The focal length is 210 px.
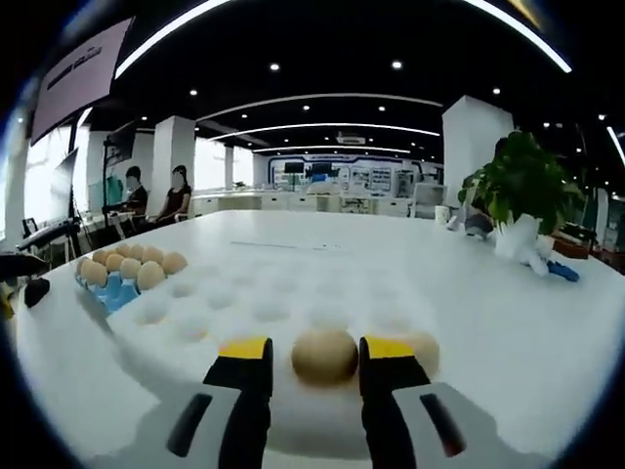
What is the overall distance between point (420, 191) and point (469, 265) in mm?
2650

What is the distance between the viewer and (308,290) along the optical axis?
8.22 inches

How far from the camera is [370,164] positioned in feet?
19.380

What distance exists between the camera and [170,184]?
334.4cm

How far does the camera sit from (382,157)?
5.759 m

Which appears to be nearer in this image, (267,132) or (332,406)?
(332,406)

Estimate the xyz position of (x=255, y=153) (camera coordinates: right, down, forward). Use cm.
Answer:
(-194.6, -284.5, 598.7)

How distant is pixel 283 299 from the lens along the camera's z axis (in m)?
0.190

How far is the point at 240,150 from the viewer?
574.5 cm

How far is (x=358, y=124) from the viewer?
4.656 meters

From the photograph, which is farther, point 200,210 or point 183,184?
point 200,210

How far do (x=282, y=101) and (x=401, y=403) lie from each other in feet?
15.708

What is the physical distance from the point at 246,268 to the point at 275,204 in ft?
8.797

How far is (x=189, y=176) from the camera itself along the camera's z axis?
396.8 cm

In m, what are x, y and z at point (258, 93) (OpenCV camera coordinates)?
(-1.140, -2.949, 3.172)

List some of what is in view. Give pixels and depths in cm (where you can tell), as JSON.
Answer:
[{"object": "blue tray", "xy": [109, 291]}, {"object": "tan egg", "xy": [324, 355], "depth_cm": 9.7}, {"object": "white tray", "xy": [225, 313], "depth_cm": 16.0}, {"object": "potted plant", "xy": [522, 191]}]

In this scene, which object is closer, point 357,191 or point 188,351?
point 188,351

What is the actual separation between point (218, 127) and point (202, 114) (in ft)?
3.879
